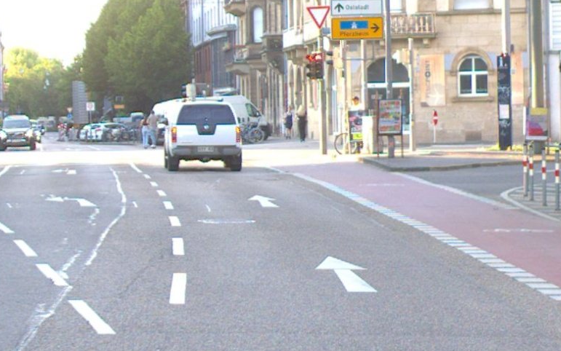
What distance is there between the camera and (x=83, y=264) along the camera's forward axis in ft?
80.2

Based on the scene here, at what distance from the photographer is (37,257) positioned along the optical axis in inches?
1018

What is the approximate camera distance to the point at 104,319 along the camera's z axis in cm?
1828

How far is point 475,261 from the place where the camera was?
84.9ft

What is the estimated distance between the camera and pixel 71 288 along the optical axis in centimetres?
2115
